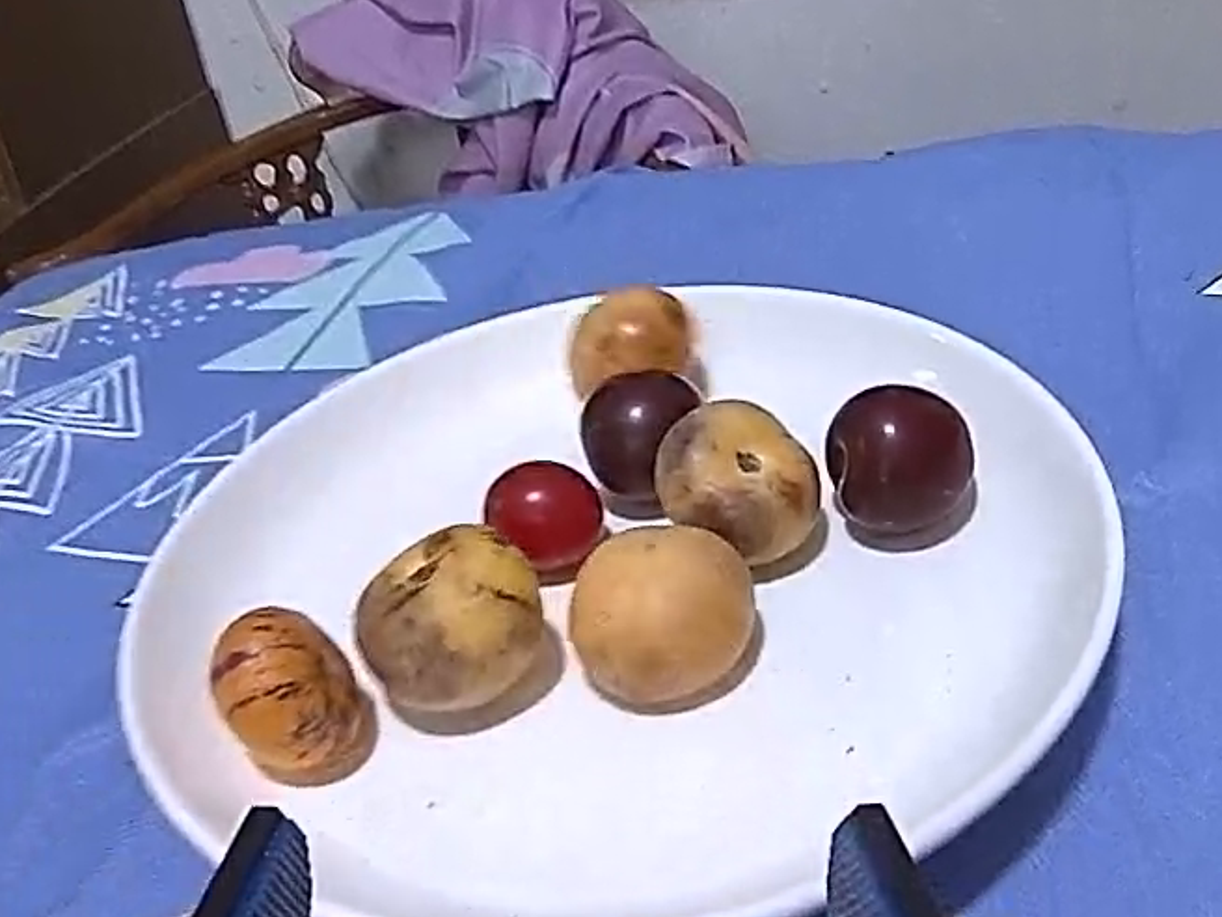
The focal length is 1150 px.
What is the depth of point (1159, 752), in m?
0.24
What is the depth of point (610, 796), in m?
0.26
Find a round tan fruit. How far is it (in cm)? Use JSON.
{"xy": [662, 614], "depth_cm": 26.1}
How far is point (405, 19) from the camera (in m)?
1.07
